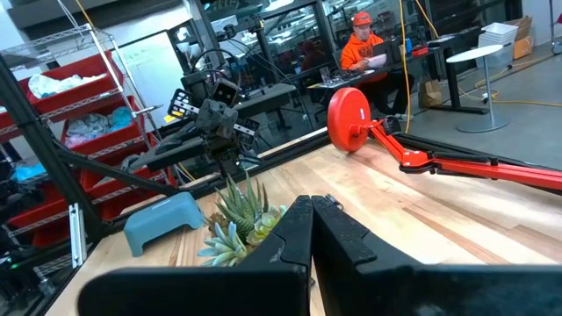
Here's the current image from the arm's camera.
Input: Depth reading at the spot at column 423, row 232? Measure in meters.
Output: about 0.36 m
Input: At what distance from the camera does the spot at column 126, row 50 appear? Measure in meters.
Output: about 3.00 m
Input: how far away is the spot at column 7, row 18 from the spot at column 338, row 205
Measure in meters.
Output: about 3.89 m
